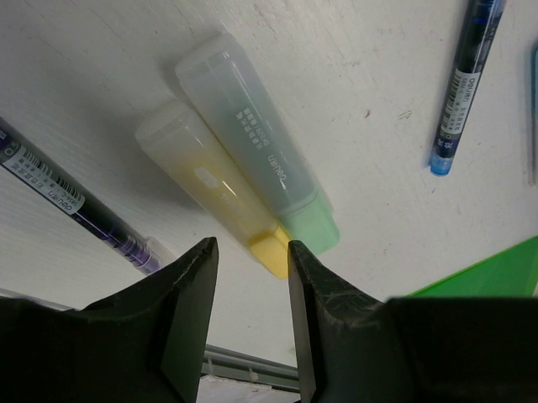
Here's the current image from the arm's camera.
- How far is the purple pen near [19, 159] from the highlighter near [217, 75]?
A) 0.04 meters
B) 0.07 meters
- B
